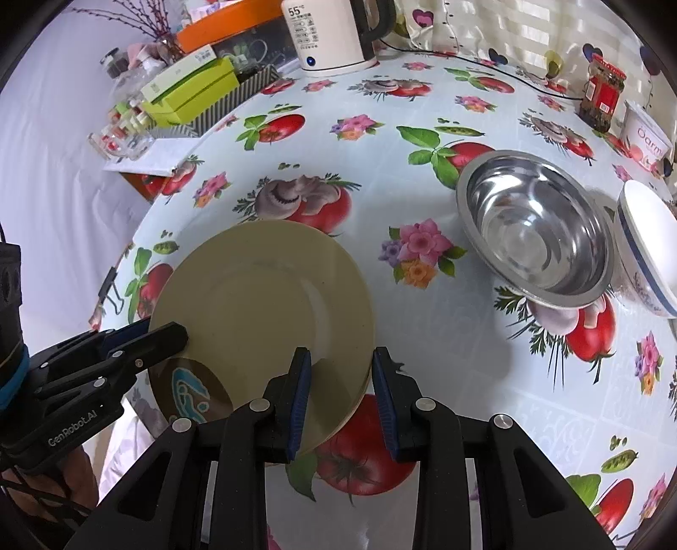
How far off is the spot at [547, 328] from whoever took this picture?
Its depth is about 5 inches.

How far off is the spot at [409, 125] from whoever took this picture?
Its depth is about 9 inches.

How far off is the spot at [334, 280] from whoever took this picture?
Its depth is about 6 inches.

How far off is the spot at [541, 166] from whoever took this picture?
Its depth is about 5 inches.

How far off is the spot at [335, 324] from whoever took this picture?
Its depth is about 5 inches.

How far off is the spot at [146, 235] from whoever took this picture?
Its depth is about 11 inches.

